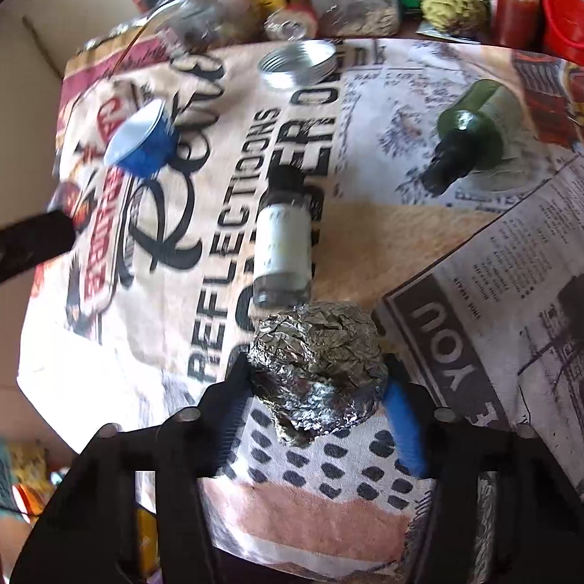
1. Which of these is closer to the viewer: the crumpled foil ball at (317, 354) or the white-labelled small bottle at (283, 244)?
crumpled foil ball
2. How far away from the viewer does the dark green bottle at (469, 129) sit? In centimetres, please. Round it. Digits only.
11
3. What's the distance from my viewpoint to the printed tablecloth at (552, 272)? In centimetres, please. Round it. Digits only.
11
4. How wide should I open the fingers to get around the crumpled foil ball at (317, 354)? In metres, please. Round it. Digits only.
0.05
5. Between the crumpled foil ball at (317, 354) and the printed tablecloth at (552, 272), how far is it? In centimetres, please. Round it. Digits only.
13
